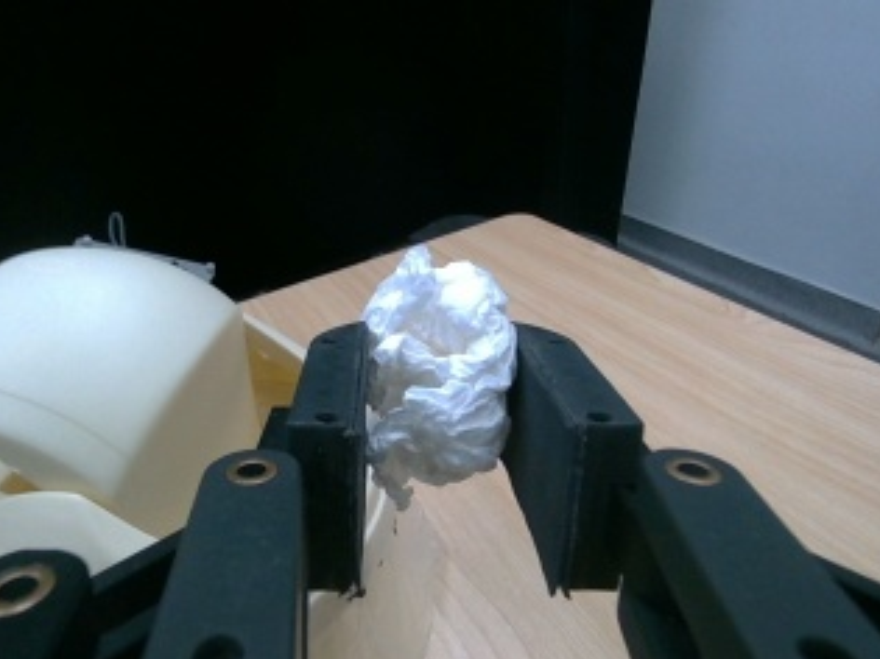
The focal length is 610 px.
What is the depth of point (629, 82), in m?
1.45
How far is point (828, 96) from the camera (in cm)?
126.5
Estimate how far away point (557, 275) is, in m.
0.58
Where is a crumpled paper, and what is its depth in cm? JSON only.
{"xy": [440, 367], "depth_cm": 9.5}
